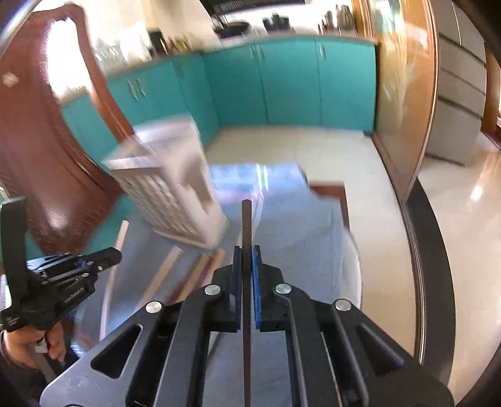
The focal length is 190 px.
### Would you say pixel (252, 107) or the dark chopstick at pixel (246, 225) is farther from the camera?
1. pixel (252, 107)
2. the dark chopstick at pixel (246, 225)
1

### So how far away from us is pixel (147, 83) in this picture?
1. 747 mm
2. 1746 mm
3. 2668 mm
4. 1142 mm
1

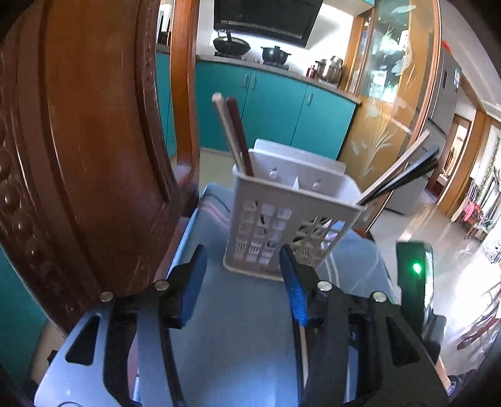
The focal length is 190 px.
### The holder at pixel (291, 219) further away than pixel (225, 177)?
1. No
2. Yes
1

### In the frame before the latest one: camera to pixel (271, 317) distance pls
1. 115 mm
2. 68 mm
2

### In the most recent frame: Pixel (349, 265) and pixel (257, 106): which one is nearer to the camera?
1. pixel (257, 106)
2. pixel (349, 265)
2

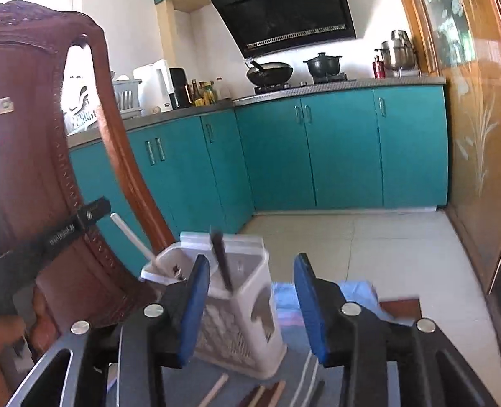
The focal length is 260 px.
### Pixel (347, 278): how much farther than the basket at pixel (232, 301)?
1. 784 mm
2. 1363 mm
1

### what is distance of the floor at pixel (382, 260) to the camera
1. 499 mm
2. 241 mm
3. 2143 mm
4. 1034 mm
4

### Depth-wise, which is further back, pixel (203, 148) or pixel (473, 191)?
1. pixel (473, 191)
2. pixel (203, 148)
2

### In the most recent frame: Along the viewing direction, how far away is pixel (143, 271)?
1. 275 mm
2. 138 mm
1

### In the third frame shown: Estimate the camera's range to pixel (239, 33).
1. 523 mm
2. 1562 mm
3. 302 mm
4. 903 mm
2

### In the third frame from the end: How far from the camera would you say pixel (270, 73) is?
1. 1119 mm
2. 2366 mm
1

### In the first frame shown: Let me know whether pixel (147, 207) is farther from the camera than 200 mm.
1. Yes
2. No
1

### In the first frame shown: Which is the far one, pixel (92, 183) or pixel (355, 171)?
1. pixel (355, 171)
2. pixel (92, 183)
1

